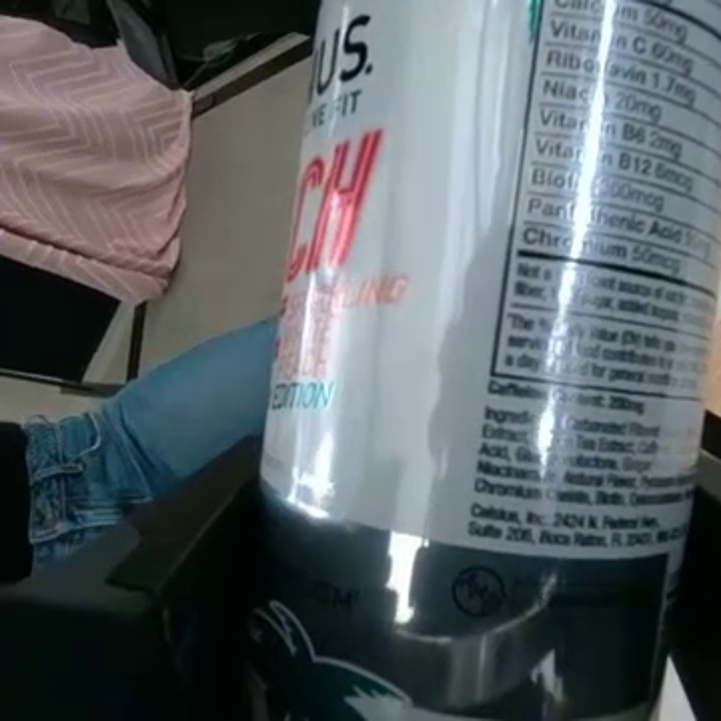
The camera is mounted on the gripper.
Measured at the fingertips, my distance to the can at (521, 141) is 6cm.
